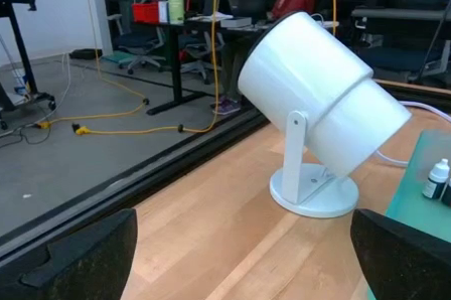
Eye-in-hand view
Question: From the viewpoint of someone standing in front of the camera but facing toward the lens, on which side, right or left, does the tiny white-capped bottle at [439, 174] sit relative to the white cylinder at [305, 76]?
Answer: left

Question: To keep a tool well away from the white cylinder at [305, 76], on which side of the tiny white-capped bottle at [439, 174] should it wait, right or left in the image?
Answer: right

